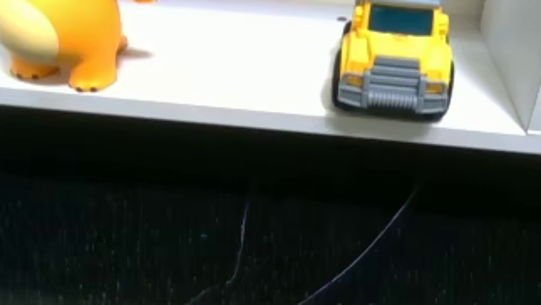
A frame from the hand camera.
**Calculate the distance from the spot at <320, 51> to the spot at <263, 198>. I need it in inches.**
4.3 in

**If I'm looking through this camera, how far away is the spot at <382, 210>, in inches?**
14.9 in

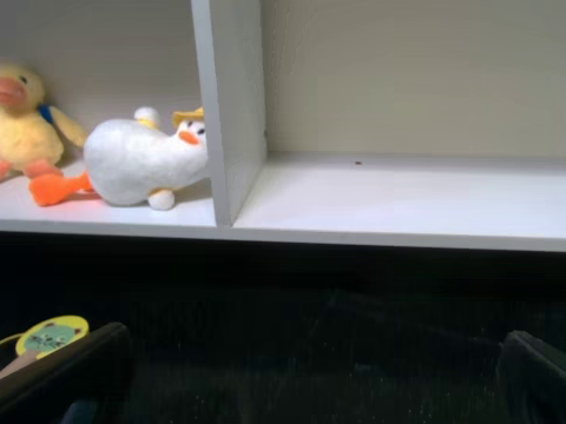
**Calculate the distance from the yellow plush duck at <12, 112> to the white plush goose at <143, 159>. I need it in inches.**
6.8 in

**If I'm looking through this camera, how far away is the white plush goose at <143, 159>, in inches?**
13.9 in

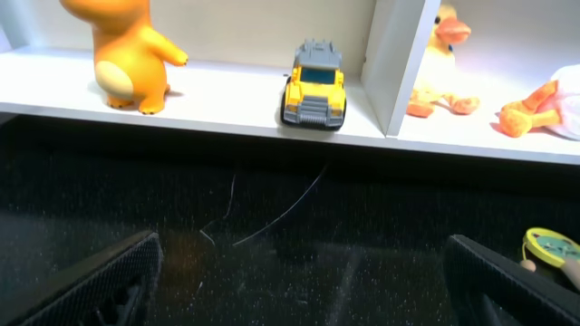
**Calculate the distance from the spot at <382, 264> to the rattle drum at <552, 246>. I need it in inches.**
6.7 in

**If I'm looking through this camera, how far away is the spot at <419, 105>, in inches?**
12.8 in

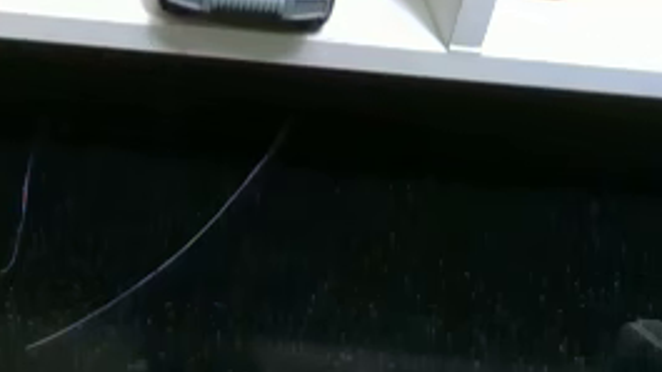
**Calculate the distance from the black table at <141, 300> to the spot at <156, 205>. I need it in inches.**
2.3 in

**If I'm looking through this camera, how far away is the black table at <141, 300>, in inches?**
12.1 in

